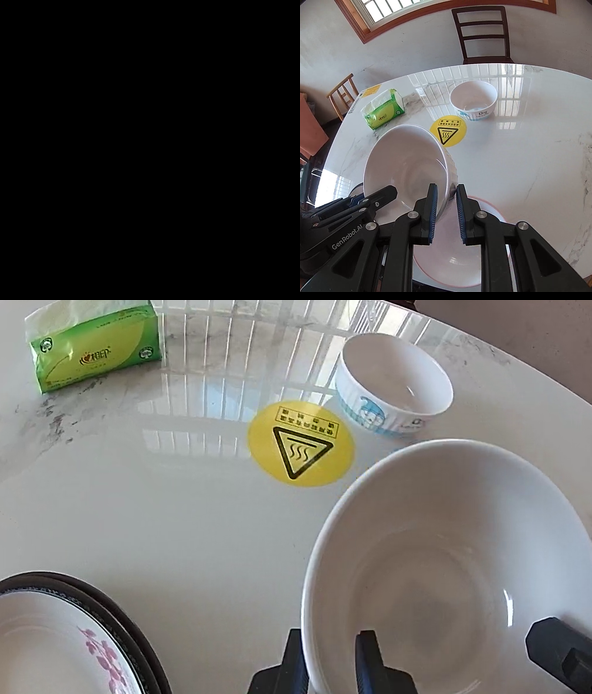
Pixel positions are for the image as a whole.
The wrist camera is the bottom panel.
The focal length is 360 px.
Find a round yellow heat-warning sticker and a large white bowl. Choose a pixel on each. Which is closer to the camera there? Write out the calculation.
Round yellow heat-warning sticker: pixel (301, 444), depth ≈ 31.4 cm
Large white bowl: pixel (449, 573), depth ≈ 15.0 cm
Comparison: 15.0 < 31.4
Closer: large white bowl
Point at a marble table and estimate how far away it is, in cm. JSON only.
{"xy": [114, 514], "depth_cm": 24.2}
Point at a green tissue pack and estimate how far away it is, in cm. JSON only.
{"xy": [94, 339], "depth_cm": 23.6}
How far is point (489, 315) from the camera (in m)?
0.965
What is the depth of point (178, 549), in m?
0.249
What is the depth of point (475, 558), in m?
0.147
